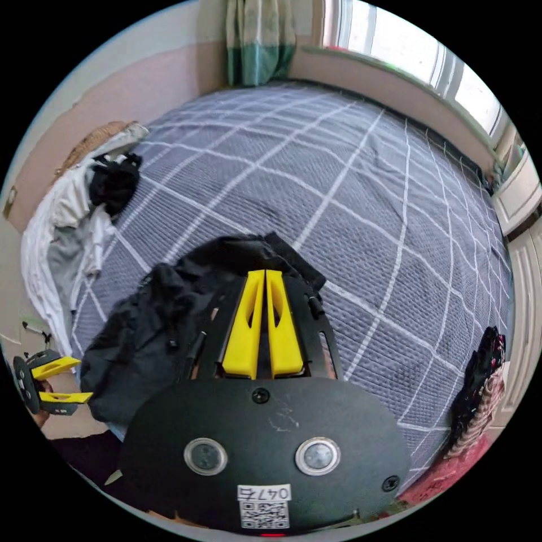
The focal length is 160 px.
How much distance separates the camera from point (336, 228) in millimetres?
293

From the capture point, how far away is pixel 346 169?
0.350 metres

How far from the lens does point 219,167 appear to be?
1.113 ft

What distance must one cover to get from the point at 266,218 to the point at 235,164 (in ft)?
0.655

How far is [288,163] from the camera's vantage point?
13.49 inches

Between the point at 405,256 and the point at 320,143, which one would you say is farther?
the point at 320,143

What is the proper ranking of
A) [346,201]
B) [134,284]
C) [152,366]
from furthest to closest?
[346,201] → [134,284] → [152,366]

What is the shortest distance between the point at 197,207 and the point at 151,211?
0.449ft

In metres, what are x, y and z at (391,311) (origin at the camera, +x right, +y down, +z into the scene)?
(0.225, 0.072, 0.240)

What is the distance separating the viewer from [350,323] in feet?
0.787

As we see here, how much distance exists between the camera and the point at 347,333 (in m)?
0.236

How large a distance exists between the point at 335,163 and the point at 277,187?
0.202 m

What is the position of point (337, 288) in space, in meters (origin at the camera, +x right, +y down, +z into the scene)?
(0.114, 0.026, 0.259)

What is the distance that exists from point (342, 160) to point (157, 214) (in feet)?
1.690

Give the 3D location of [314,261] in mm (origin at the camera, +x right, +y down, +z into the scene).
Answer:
(77, -22, 273)

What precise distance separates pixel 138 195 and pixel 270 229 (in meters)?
0.408

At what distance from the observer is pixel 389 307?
0.243m

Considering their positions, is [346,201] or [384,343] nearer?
[384,343]

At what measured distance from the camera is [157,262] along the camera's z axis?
0.882 ft

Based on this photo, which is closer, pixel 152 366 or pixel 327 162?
pixel 152 366

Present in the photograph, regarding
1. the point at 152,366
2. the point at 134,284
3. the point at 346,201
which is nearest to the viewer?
the point at 152,366

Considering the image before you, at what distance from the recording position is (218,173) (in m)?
0.332

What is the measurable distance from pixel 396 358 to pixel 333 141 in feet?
2.012
